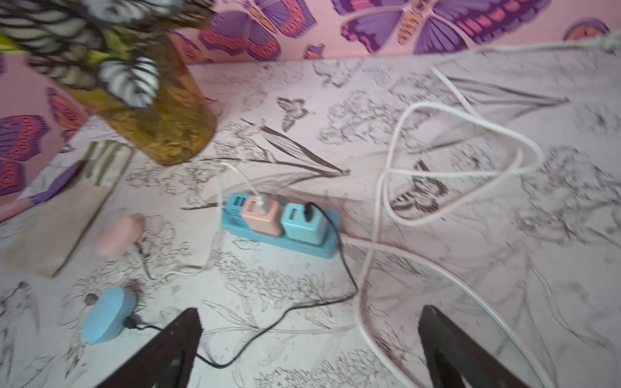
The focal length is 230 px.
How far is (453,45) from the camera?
0.455m

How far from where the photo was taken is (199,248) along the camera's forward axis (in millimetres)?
325

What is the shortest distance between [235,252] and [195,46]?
0.556 meters

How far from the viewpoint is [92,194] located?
0.408m

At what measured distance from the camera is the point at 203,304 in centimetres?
28.4

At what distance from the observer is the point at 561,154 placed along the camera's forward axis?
298mm

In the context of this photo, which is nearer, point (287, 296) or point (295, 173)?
point (287, 296)

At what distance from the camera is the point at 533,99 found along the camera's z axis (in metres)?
0.351

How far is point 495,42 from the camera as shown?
0.434 metres

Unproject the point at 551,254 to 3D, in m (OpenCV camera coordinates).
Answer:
(0.260, 0.061, 0.247)

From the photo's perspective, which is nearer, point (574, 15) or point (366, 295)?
point (366, 295)

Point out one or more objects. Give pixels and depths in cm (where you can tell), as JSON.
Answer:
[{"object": "pink charger", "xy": [263, 217], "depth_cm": 24.3}, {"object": "strip", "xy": [237, 228], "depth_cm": 29.5}, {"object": "black cable", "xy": [348, 268]}, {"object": "blue charger cube", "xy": [302, 222], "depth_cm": 23.1}]

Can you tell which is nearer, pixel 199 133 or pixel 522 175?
pixel 522 175

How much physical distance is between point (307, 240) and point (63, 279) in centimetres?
38.6

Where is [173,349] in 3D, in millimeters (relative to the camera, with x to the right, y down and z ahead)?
(-47, 50, 78)

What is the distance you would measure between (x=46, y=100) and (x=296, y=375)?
0.795 m

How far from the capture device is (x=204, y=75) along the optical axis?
0.557 metres

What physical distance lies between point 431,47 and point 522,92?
0.625 feet
